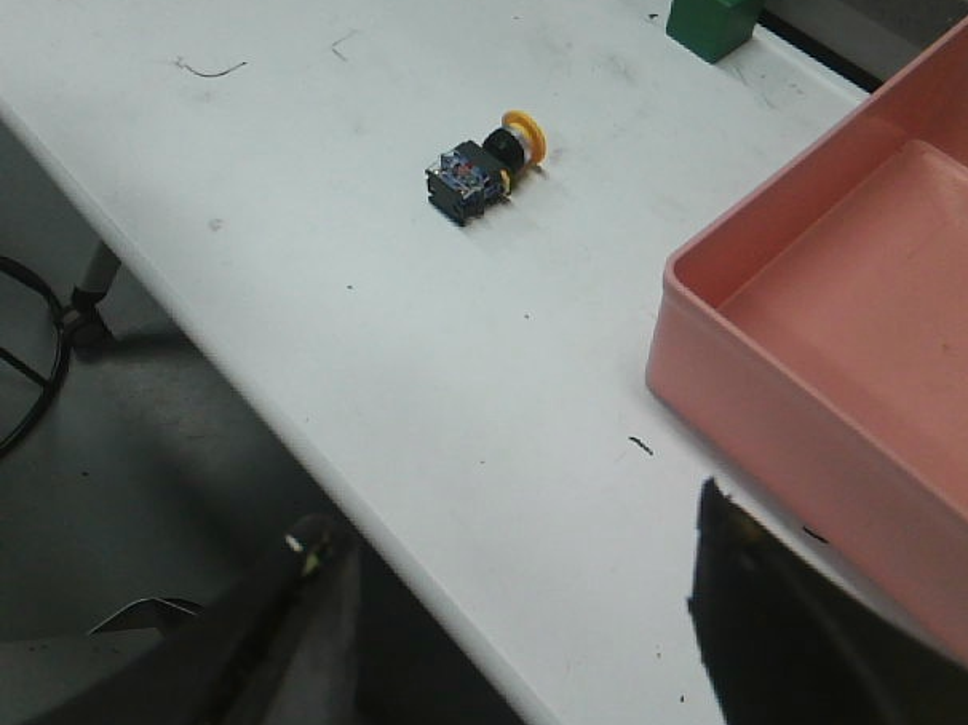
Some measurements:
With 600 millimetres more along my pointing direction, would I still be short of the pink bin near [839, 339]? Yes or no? no
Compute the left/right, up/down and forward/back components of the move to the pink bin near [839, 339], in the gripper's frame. 189 millimetres to the right; 83 millimetres down; 339 millimetres forward
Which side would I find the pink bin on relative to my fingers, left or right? right
